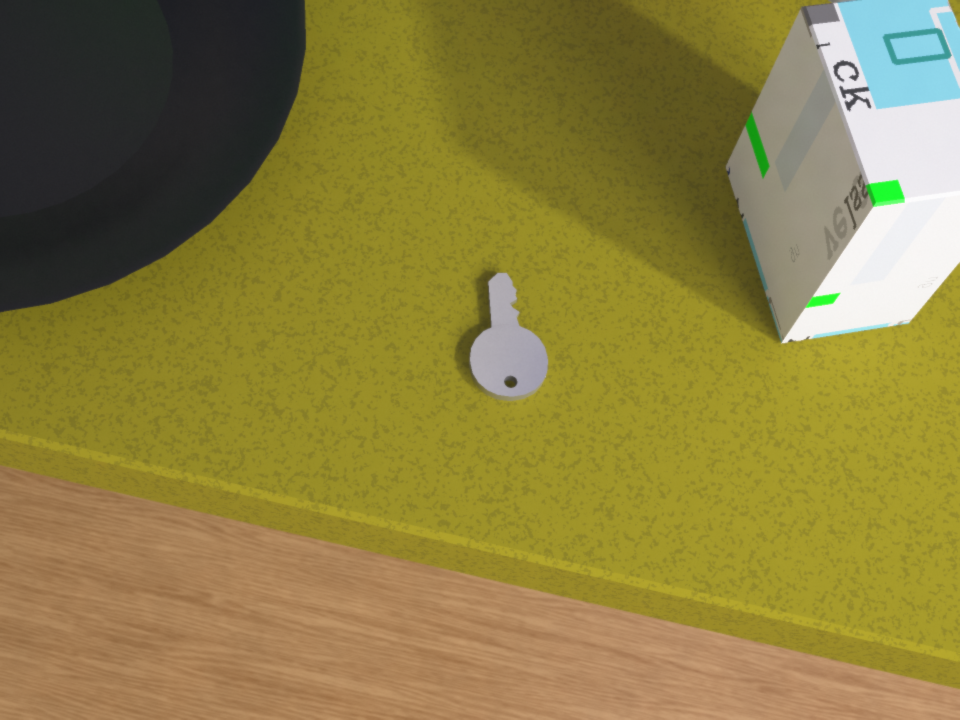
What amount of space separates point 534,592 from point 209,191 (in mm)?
1008

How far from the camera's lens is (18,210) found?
1.508 feet

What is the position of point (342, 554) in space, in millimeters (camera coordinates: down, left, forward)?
(181, 128, 1409)

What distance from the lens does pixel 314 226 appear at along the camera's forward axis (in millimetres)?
472

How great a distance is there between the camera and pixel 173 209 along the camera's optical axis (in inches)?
17.68

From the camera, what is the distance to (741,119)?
0.51 metres

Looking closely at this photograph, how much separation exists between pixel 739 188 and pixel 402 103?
0.11 m

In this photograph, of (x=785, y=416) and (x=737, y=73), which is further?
(x=737, y=73)

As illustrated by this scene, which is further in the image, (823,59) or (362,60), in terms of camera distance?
(362,60)

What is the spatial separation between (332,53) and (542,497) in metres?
0.17

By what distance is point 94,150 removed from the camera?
1.545 ft

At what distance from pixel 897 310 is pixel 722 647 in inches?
38.93

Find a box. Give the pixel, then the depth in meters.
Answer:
(854,166), 0.402 meters

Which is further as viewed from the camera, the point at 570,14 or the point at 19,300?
the point at 570,14

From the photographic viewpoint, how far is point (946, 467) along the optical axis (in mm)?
461

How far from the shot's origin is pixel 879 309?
46.3 cm

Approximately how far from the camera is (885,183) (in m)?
0.40

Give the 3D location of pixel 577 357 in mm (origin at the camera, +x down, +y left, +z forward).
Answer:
(-1, -30, 463)
